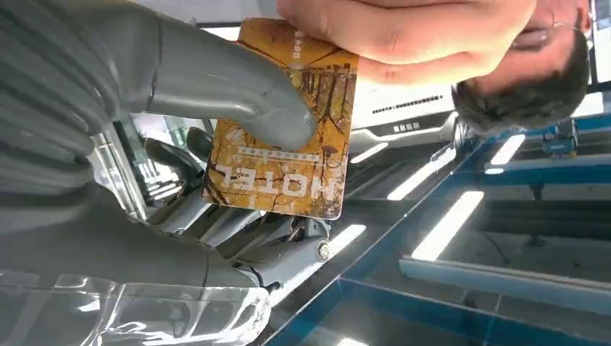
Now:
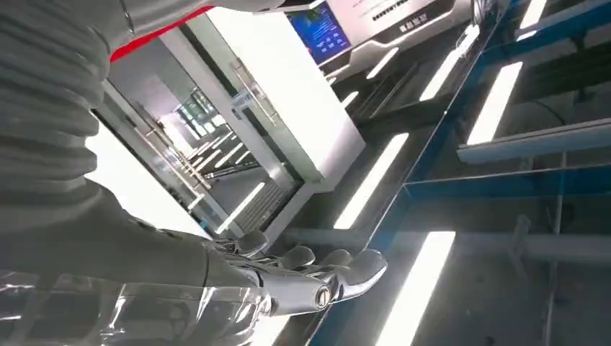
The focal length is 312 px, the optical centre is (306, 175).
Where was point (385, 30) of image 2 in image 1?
[380, 125]
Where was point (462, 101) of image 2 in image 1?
[422, 212]
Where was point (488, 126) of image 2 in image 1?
[436, 245]
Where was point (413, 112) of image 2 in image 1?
[377, 207]
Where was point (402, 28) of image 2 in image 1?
[395, 128]
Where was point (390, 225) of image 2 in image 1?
[309, 318]
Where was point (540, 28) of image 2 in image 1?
[507, 169]
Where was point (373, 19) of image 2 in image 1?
[372, 112]
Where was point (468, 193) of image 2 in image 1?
[396, 308]
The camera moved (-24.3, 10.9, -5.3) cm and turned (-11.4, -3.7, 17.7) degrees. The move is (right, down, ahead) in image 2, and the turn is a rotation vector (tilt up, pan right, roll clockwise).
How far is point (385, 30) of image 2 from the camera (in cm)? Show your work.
Match in image 1: (380, 125)
Lens distortion: small
Without the rotation = (380, 125) rotated by (11.4, 3.7, -17.7) degrees = (376, 32)
Shift in x = 376 − 385 = -9 px, too small to triangulate
Depth by eye ≈ 805.9 cm
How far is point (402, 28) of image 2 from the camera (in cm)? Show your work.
Match in image 1: (395, 128)
Lens distortion: small
Without the rotation = (395, 128) rotated by (11.4, 3.7, -17.7) degrees = (393, 30)
Shift in x = 393 − 402 = -9 px, too small to triangulate
Depth by eye ≈ 781.8 cm
